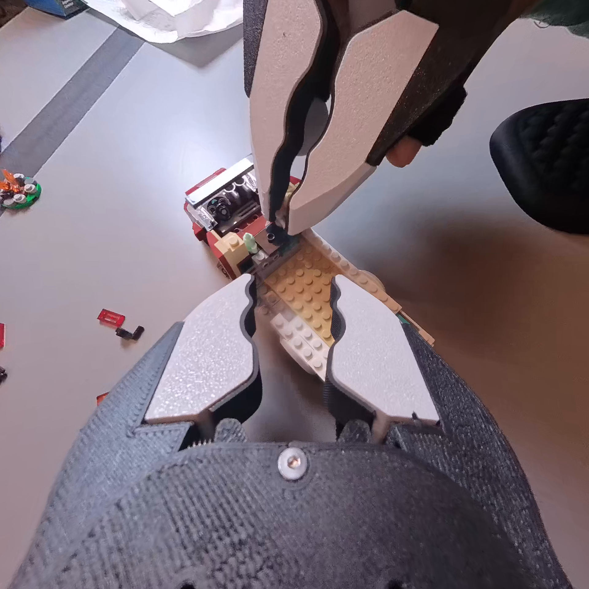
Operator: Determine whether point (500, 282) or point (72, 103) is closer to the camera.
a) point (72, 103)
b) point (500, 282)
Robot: b
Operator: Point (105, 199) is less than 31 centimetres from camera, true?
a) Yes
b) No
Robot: a
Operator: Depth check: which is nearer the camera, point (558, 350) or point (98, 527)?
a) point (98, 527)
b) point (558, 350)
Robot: a
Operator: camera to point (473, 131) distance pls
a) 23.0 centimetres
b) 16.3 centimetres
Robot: a
